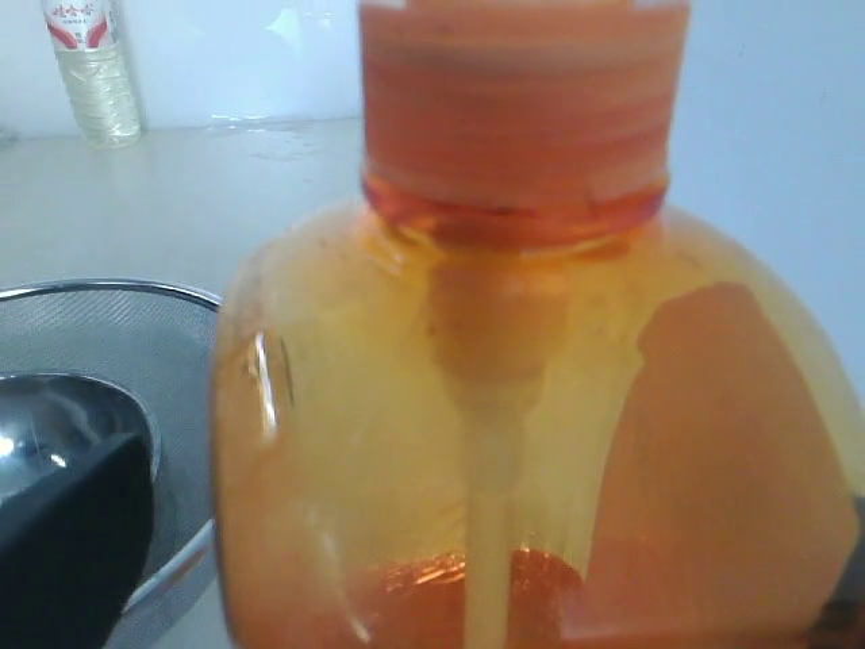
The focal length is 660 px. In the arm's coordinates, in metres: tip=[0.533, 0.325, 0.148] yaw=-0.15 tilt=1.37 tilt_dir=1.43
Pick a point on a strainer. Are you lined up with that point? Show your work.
Strainer: at (139, 337)
Where the gripper would land if lowered straight down: below the picture
Gap right in the picture ≈ -0.132 m
Gap up in the picture ≈ 0.170 m
Picture right, in the arm's axes = (cos(yaw), sin(yaw)) = (cos(-0.15), sin(-0.15)) = (0.989, -0.149)
Picture up, in the arm's axes = (-sin(yaw), cos(yaw)) = (0.149, 0.989)
Move = gap right · picture right + gap up · picture up = -0.132 · (0.989, -0.149) + 0.170 · (0.149, 0.989) = (-0.105, 0.188) m
Target = tip + move = (0.533, 0.325) + (-0.105, 0.188) = (0.428, 0.513) m
Distance to move = √((-0.105)² + 0.188²) = 0.215 m
Lined up (within 0.02 m)? 0.215 ≥ 0.02, so no
